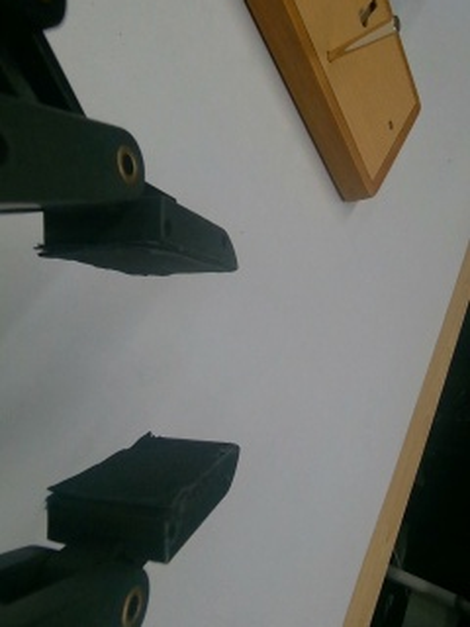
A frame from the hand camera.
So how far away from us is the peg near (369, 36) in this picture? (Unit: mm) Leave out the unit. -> 229
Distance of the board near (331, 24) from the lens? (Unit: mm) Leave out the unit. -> 246
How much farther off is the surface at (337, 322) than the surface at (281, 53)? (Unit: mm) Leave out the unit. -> 57
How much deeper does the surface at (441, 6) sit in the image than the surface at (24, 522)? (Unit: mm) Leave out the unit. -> 251
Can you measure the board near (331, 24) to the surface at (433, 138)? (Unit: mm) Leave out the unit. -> 203
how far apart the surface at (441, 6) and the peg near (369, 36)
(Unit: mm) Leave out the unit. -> 253
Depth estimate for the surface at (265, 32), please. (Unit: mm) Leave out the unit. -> 230
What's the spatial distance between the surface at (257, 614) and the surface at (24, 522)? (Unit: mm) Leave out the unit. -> 160
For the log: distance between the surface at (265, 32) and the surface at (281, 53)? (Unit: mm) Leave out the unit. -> 13
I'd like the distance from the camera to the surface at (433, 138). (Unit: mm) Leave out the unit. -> 400
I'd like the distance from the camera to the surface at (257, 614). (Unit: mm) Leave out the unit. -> 240
